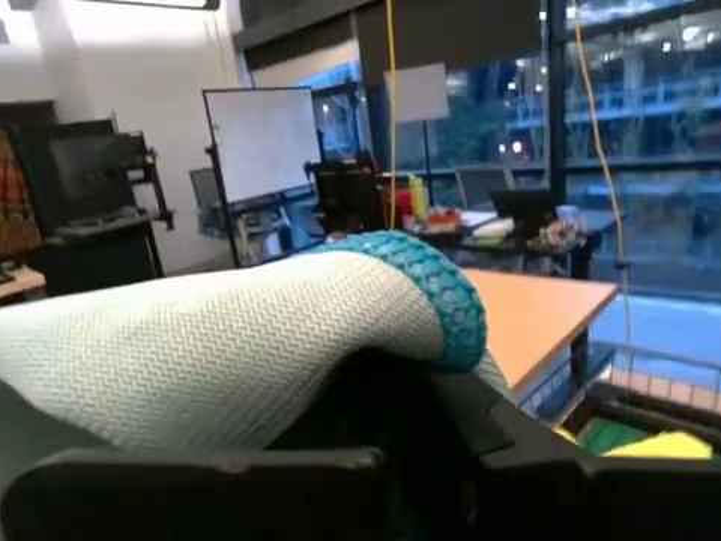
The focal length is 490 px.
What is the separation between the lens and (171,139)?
4636 mm

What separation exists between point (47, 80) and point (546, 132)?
441.7cm

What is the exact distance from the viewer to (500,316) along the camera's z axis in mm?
1161

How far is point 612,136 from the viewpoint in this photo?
3337mm

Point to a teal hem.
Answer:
(446, 293)

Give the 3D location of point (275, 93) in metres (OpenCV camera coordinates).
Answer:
(-0.759, -1.564, 4.289)

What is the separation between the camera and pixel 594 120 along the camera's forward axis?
3.387 m

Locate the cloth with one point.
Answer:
[187, 346]

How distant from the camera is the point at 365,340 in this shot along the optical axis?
71 millimetres

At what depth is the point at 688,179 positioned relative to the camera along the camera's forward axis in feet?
10.237

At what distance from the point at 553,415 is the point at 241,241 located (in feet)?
12.096

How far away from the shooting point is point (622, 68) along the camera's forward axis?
10.570 feet

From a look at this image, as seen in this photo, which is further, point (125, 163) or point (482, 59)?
point (482, 59)

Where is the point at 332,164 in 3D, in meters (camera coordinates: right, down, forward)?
(-0.159, -0.587, 2.703)

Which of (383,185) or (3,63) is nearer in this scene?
(383,185)

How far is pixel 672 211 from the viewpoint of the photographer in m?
3.212

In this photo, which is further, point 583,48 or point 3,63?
point 3,63

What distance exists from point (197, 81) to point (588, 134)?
11.887 feet

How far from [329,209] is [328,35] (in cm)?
248.1
